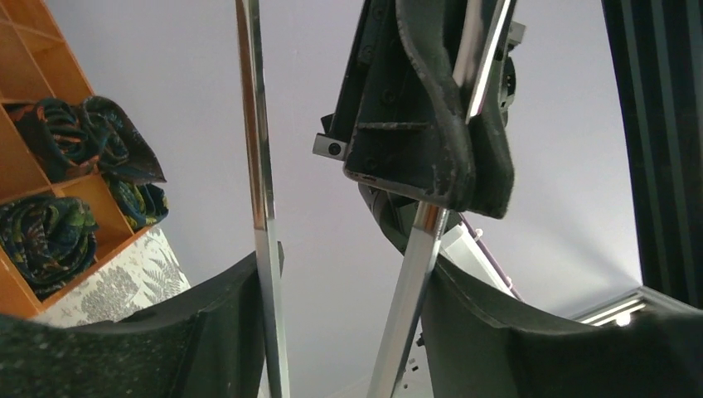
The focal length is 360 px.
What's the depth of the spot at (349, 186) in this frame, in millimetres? 728 mm
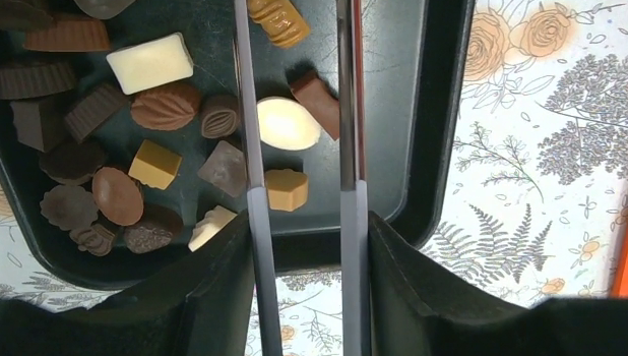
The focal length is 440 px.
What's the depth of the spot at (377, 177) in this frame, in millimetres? 275 mm
